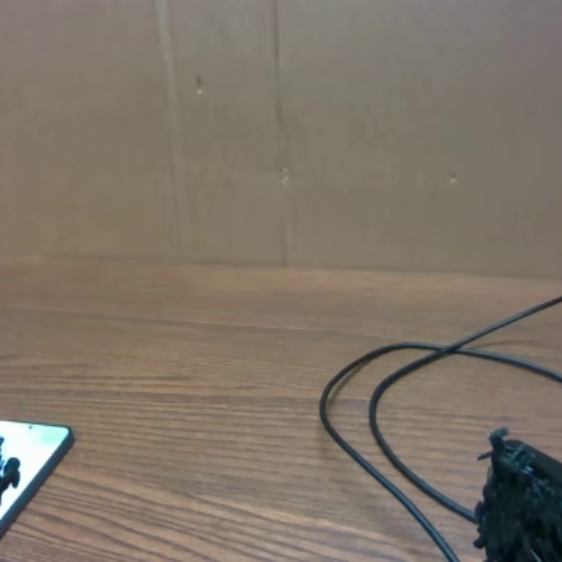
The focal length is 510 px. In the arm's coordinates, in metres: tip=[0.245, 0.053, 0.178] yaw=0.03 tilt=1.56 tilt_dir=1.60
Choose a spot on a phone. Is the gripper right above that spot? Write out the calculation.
Phone: at (38, 442)
Spot straight below the gripper: below the picture
Gap right in the picture: about -0.173 m
Gap up in the picture: about 0.219 m
Picture right, in the arm's axes = (cos(yaw), sin(yaw)) = (cos(0.03), sin(0.03)) = (1.000, 0.030)
Picture up, in the arm's axes = (-sin(yaw), cos(yaw)) = (-0.030, 1.000)
Move = gap right * picture right + gap up * picture up = -0.173 * (1.000, 0.030) + 0.219 * (-0.030, 1.000) = (-0.180, 0.214) m
Target = tip + move = (0.245, 0.053) + (-0.180, 0.214) = (0.065, 0.267) m
Distance to move = sqrt((-0.180)^2 + 0.214^2) = 0.280 m
Lined up (within 0.02 m)? 0.280 >= 0.02, so no
